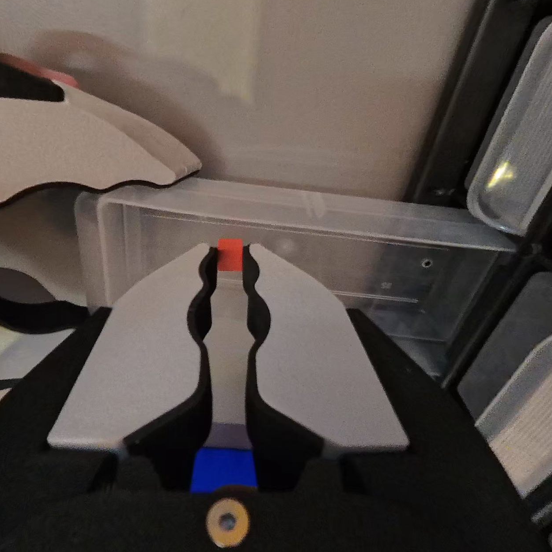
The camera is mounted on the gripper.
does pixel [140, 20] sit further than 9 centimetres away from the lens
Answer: yes
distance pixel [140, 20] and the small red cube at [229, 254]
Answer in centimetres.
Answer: roughly 8.9 centimetres
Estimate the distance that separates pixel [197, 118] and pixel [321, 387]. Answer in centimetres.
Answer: roughly 11.7 centimetres
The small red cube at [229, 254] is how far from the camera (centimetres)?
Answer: roughly 13.5 centimetres
